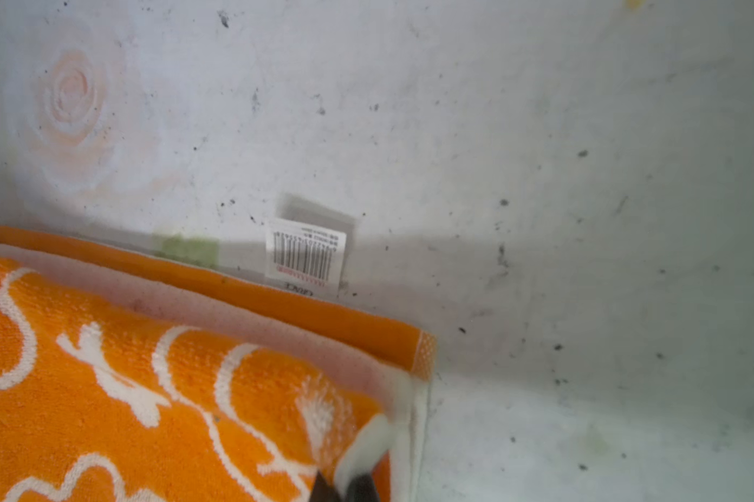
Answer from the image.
Which way is the cloth at 153,430 from the fingertips, left or right, and how far? left 78 millimeters
Which way is the barcode tag from the fingertips, left or right, and how far? left 13 millimeters
What depth does the camera see the barcode tag at? 134 millimeters
If the hand keeps moving straight where it points, how far until the fingertips are level with the cloth at 153,430? 46 millimeters
